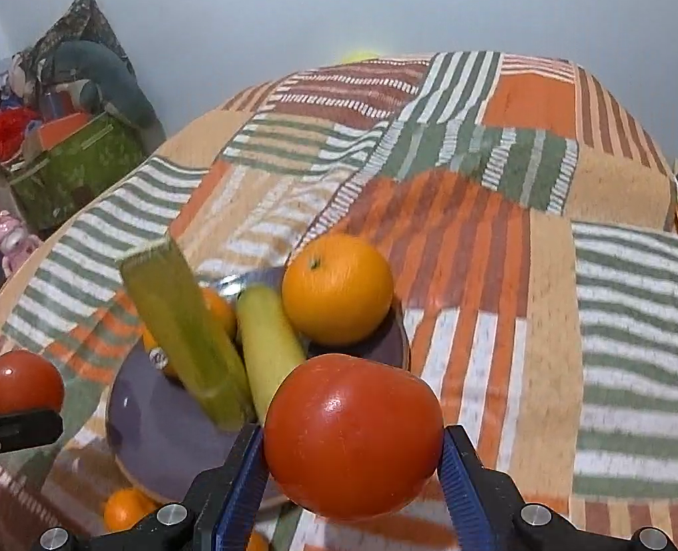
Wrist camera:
Judge whether the surface at (212, 248) lies more than 200 millimeters away from the camera.
a. Yes
b. No
a. Yes
what depth is the surface at (408, 50) at
a. 1160 millimeters
b. 113 millimeters
c. 534 millimeters
d. 246 millimeters
a. 1160 millimeters
Taking depth into account, what's the distance between the surface at (212, 248) and the surface at (334, 311)?
a. 328 millimeters
b. 211 millimeters
b. 211 millimeters
